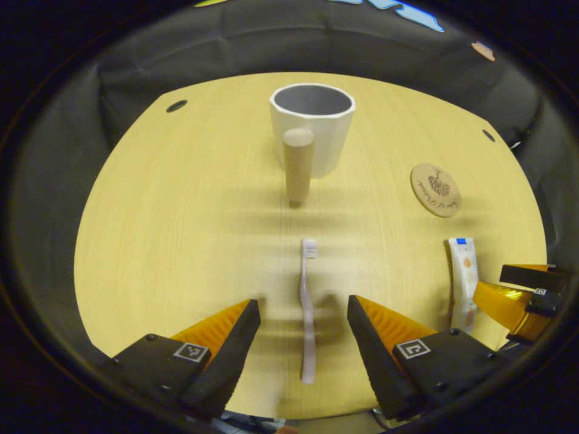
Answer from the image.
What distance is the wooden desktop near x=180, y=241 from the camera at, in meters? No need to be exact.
roughly 0.21m
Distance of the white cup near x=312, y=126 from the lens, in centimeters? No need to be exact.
roughly 15cm
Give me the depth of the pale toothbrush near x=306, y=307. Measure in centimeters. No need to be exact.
roughly 17cm
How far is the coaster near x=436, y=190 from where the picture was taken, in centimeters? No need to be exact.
roughly 22cm
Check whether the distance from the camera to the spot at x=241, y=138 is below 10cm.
no
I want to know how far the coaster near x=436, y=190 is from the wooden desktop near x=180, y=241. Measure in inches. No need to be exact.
roughly 14in
